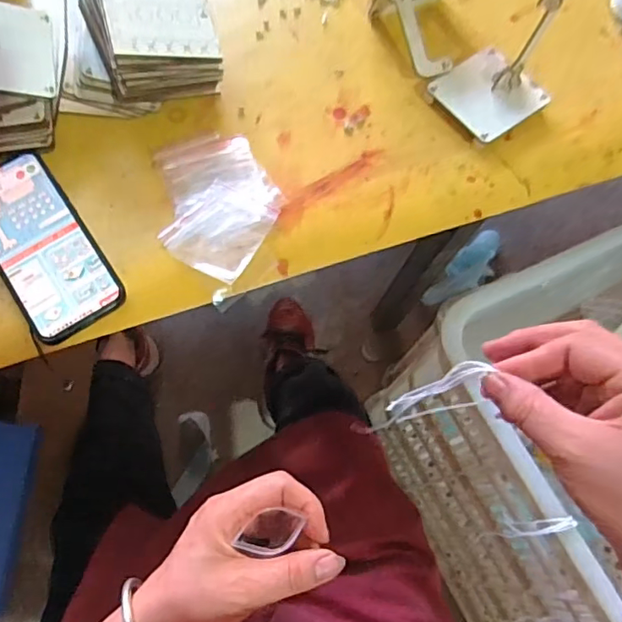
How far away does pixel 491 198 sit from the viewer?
19.81 inches

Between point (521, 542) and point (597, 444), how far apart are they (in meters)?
0.29

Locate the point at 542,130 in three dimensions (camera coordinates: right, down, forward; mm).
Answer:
(181, -140, 534)

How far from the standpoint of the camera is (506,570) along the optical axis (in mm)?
585

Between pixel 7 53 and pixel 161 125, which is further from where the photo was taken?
pixel 161 125

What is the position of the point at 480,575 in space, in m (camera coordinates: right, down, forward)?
(0.194, 0.320, 0.642)

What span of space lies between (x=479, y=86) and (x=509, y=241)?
3.150 feet

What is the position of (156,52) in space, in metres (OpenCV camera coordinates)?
(-0.127, -0.195, 0.439)

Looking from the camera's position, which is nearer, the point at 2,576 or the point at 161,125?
the point at 161,125

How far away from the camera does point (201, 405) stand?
3.726 feet

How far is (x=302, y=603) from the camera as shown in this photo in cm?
45.9

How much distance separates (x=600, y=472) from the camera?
299 millimetres

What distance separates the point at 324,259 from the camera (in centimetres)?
46.0

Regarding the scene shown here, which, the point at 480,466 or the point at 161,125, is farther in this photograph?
the point at 480,466

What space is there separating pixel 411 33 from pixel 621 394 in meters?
0.36

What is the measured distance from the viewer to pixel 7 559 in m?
0.61

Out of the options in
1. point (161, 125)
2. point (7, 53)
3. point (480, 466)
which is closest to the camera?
point (7, 53)

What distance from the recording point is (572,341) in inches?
13.20

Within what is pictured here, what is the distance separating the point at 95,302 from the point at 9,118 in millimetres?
177

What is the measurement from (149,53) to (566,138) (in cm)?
35.4

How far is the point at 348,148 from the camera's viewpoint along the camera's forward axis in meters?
0.50

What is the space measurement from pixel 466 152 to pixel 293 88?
0.521 ft

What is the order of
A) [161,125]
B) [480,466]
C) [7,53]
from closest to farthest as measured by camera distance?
[7,53]
[161,125]
[480,466]
